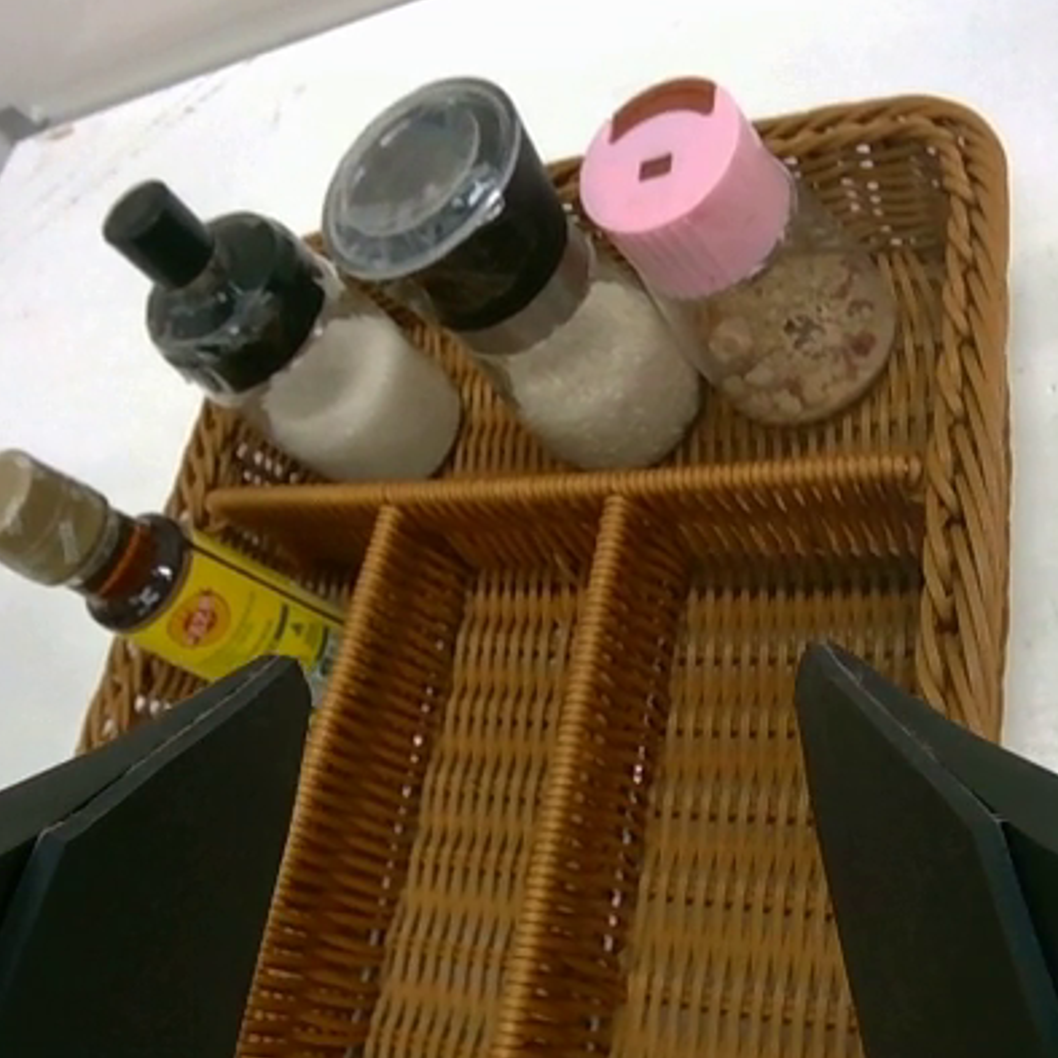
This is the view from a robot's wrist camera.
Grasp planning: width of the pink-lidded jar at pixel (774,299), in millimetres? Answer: 52 mm.
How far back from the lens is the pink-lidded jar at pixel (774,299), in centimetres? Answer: 29.0 cm.
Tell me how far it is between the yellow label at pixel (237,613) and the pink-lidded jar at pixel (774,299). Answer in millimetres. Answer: 182 mm.
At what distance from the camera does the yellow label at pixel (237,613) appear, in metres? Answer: 0.318 m.
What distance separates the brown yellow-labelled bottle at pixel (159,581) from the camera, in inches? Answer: 11.6 in.
